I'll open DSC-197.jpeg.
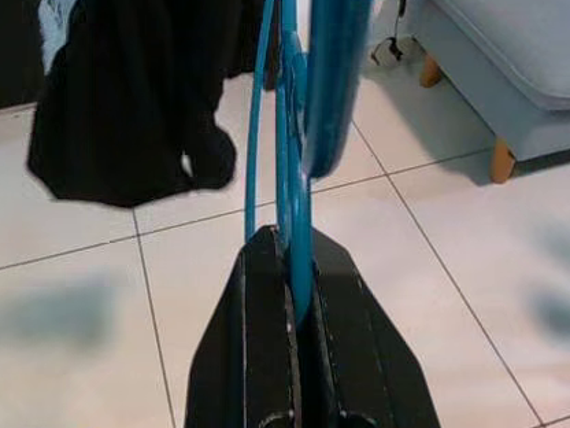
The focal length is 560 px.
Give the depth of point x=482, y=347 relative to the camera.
972 mm
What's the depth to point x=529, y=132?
975 mm
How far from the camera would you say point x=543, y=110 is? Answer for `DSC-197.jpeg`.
928 mm
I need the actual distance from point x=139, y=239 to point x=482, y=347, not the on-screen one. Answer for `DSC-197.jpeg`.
650 mm
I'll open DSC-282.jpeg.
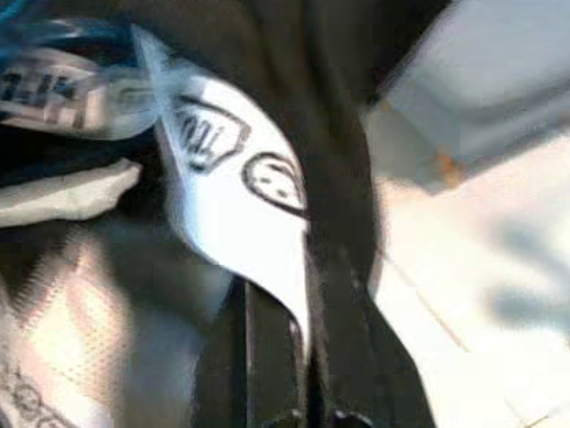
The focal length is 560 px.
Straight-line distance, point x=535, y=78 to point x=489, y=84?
87 mm
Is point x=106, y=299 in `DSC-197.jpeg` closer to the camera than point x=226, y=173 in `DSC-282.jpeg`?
No
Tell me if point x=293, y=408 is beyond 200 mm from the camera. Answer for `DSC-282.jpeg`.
No
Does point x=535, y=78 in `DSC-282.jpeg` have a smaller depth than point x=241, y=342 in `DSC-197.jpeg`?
No
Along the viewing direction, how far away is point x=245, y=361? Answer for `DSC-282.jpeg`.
73 mm
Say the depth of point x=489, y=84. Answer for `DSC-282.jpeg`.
892 mm
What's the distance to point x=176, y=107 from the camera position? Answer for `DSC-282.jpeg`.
107 mm
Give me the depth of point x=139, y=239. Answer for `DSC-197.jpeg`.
1078 mm
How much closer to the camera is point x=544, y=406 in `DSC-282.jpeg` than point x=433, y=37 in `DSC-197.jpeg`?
206 mm
